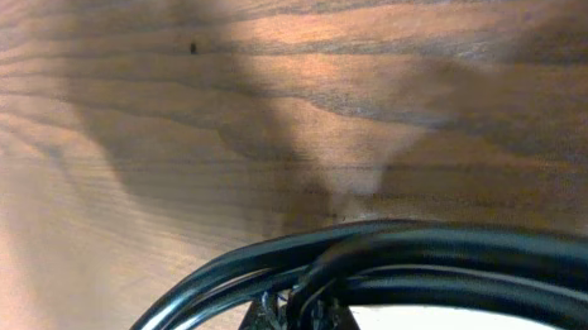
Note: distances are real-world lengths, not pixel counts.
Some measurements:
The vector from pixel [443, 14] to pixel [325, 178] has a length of 55 millimetres.
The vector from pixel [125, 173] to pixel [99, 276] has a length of 79 millimetres.
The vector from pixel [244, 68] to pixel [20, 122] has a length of 208 millimetres.
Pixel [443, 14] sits 99 millimetres from the camera.
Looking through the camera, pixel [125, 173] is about 197 millimetres away.
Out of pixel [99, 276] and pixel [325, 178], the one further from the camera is pixel [99, 276].
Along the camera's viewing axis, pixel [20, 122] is 268 millimetres out.
